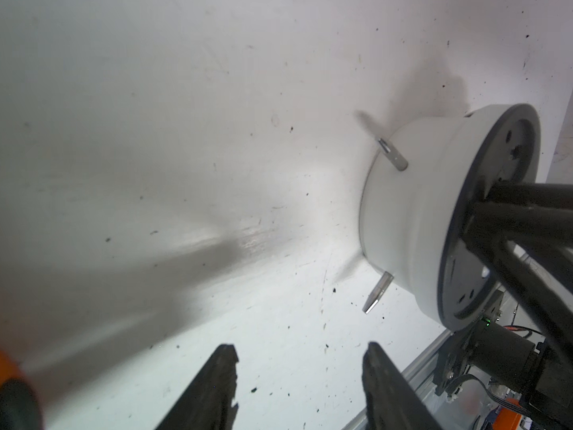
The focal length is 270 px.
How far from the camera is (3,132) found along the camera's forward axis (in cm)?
6.6

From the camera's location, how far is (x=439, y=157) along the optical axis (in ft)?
0.404

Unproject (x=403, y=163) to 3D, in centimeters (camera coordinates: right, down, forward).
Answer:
(6.0, -2.5, 13.1)

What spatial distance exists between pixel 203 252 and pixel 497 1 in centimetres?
26.0

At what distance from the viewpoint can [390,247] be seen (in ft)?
0.461

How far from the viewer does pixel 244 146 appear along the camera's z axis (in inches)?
3.94

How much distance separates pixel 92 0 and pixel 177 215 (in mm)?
58

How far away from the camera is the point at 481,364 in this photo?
354 millimetres

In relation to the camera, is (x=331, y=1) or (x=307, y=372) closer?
(x=331, y=1)

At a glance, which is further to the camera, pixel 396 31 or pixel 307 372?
pixel 307 372

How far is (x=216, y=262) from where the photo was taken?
0.356 feet

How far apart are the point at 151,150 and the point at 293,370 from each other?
0.437 ft

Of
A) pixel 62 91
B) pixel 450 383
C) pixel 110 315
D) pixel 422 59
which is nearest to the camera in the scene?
pixel 62 91

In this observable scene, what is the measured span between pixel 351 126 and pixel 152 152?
0.089 meters

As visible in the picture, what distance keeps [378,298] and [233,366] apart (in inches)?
3.47

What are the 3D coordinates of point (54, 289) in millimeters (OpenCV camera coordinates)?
(-66, 20, 81)

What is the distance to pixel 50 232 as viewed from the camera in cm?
7.6

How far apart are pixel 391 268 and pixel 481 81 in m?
0.169

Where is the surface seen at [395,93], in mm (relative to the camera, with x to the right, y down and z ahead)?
(60, -63, 141)

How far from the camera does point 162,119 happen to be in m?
0.083

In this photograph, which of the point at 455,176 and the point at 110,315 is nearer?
the point at 110,315

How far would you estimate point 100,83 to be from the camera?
72mm

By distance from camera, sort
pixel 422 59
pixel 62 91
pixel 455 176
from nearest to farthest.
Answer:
pixel 62 91, pixel 455 176, pixel 422 59
